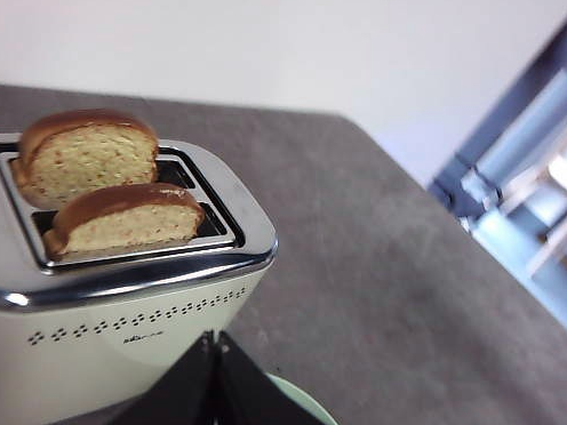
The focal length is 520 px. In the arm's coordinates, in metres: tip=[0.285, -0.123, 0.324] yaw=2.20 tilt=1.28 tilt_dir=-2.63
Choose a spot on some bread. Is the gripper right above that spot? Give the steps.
Bread: pixel (127, 219)
Spot straight below the gripper: below the picture
Error right in the picture ~ -0.019 m
Error up in the picture ~ 0.174 m
Picture right, in the arm's axes = (cos(yaw), sin(yaw)) = (cos(2.20), sin(2.20)) = (-0.589, 0.808)
Picture up, in the arm's axes = (-sin(yaw), cos(yaw)) = (-0.808, -0.589)
Move = error right * picture right + error up * picture up = -0.019 * (-0.589, 0.808) + 0.174 * (-0.808, -0.589) = (-0.129, -0.118) m
New position = tip + move = (0.285, -0.123) + (-0.129, -0.118) = (0.156, -0.241) m
Distance to move = sqrt((-0.129)**2 + (-0.118)**2) = 0.175 m
Lined up (within 0.02 m)? 0.175 >= 0.02, so no
